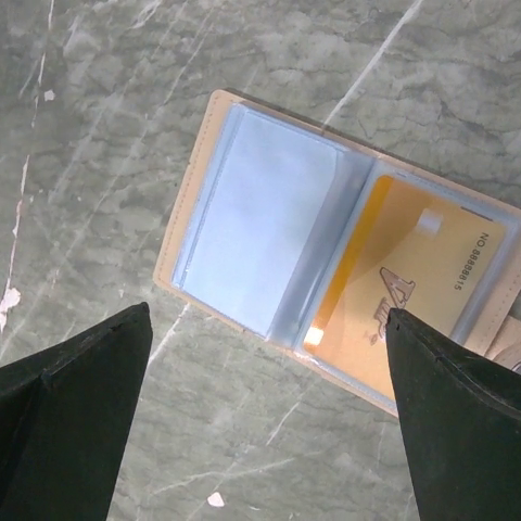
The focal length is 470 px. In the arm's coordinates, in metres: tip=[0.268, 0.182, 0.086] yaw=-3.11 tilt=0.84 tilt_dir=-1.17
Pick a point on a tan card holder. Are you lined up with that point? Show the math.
Tan card holder: pixel (321, 236)
Where the gripper would land if lowered straight down: (329, 285)
Error right in the image ≈ -0.003 m
Error up in the image ≈ 0.022 m
Image right, in the arm's axes = (cos(yaw), sin(yaw)) = (cos(-3.11), sin(-3.11)) = (-1.000, -0.032)
Image up, in the arm's axes = (-sin(yaw), cos(yaw)) = (0.032, -1.000)
Move = error right × image right + error up × image up = -0.003 × (-1.000, -0.032) + 0.022 × (0.032, -1.000) = (0.004, -0.022) m
Target = tip + move = (0.268, 0.182) + (0.004, -0.022) = (0.272, 0.160) m
Distance to move = √(0.004² + (-0.022)²) = 0.022 m
Lined up (within 0.02 m)? 0.022 ≥ 0.02, so no
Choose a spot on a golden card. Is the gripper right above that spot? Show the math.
Golden card: pixel (423, 244)
Where the gripper would land if lowered straight down: (329, 285)
Error right in the image ≈ 0.041 m
Error up in the image ≈ 0.020 m
Image right, in the arm's axes = (cos(yaw), sin(yaw)) = (cos(-3.11), sin(-3.11)) = (-1.000, -0.032)
Image up, in the arm's axes = (-sin(yaw), cos(yaw)) = (0.032, -1.000)
Move = error right × image right + error up × image up = 0.041 × (-1.000, -0.032) + 0.020 × (0.032, -1.000) = (-0.040, -0.021) m
Target = tip + move = (0.268, 0.182) + (-0.040, -0.021) = (0.228, 0.161) m
Distance to move = √((-0.040)² + (-0.021)²) = 0.045 m
Lined up (within 0.02 m)? 0.045 ≥ 0.02, so no
